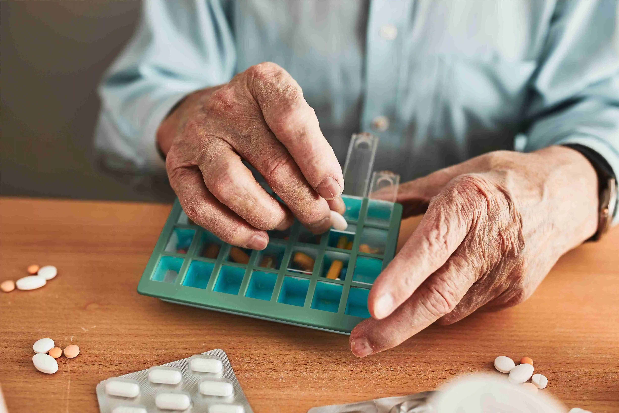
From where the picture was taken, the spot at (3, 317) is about 40.8 cm away.
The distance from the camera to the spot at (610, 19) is 54.9 cm.
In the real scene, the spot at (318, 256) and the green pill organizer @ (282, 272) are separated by 2.6 cm, point to point.
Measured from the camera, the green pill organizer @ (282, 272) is 39.7 cm away.
